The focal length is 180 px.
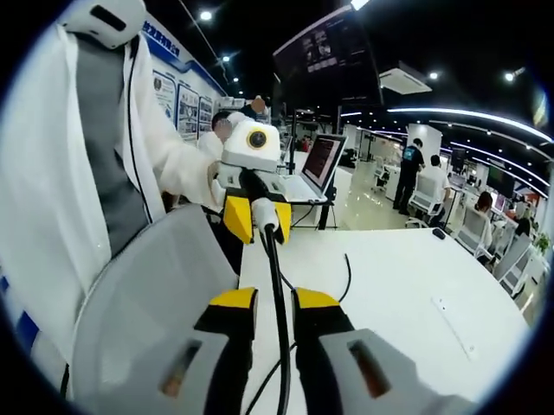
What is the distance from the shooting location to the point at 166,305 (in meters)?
0.22

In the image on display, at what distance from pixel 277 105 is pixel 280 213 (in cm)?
154.4

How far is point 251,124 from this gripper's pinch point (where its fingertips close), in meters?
0.19

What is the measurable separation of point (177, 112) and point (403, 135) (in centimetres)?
635.3

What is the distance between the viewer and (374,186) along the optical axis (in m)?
4.47

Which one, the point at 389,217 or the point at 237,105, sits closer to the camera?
the point at 389,217

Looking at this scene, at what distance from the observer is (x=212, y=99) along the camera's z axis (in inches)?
147.80

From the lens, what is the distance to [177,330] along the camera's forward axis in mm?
215

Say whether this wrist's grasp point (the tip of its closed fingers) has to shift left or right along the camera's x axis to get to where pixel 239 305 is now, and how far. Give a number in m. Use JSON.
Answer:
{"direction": "left", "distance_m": 0.023}

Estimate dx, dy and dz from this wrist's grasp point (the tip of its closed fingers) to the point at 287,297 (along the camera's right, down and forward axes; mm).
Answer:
(23, 160, 291)

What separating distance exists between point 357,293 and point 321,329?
0.46 m

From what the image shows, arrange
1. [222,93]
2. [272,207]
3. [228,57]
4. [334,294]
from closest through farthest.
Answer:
[272,207]
[334,294]
[228,57]
[222,93]

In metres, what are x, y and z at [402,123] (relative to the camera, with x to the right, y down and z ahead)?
(4.191, -2.846, 4.513)

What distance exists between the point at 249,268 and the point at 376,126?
6275 millimetres

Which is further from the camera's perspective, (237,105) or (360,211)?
(237,105)

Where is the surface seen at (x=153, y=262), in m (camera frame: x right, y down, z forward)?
(-0.192, 0.084, 0.230)

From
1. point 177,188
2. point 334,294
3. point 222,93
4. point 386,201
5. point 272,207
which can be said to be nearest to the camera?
point 272,207

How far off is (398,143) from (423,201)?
3577 mm

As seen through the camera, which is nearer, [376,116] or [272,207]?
[272,207]

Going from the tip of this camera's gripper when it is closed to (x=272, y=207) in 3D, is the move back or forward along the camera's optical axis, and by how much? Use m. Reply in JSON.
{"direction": "forward", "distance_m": 0.035}

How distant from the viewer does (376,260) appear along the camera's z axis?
0.57m

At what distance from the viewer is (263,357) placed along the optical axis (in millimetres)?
261

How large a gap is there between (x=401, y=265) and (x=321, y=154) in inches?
22.08

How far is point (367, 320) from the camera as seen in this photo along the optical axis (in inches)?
13.51

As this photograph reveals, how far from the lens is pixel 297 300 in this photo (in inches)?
3.65

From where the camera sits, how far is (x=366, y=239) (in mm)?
700

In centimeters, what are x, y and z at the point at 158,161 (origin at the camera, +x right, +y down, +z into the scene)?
(-23.5, -9.5, 30.1)
